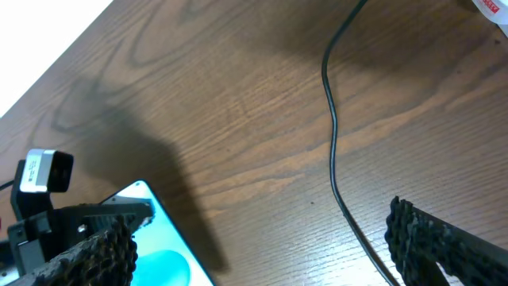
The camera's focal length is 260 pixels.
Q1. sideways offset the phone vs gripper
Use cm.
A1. 8.7 cm left

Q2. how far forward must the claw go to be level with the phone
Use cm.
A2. 11.6 cm

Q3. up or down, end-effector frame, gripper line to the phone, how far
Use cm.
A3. 15.7 cm down

